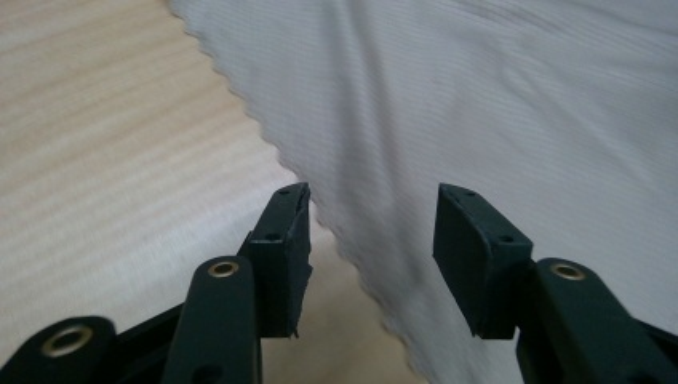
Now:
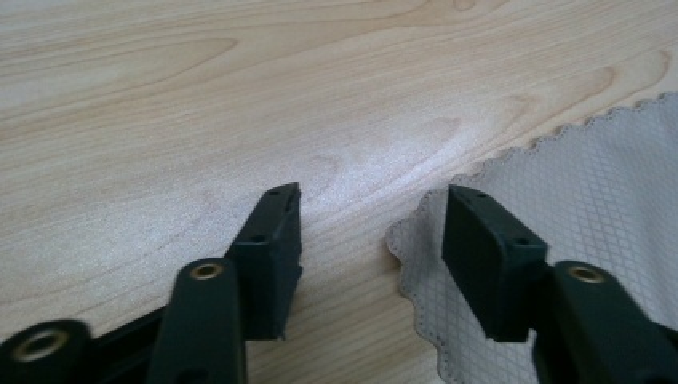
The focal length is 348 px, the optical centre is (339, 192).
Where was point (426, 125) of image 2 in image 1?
out of view
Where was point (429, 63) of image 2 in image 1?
out of view
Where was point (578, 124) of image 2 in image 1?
out of view
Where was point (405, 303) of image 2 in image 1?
[176, 18]
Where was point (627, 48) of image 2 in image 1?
out of view
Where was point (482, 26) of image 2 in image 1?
out of view
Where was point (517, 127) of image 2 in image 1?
out of view
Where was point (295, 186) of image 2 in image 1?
on the gripper
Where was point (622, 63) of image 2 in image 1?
out of view
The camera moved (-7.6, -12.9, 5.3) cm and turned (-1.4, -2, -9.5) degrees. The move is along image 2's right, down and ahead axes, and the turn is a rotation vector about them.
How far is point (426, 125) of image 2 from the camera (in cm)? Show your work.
Match in image 1: out of view, so can't triangulate
Depth by eye ≈ 13.2 cm
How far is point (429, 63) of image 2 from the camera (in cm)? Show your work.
Match in image 1: out of view, so can't triangulate
Depth by eye ≈ 14.4 cm
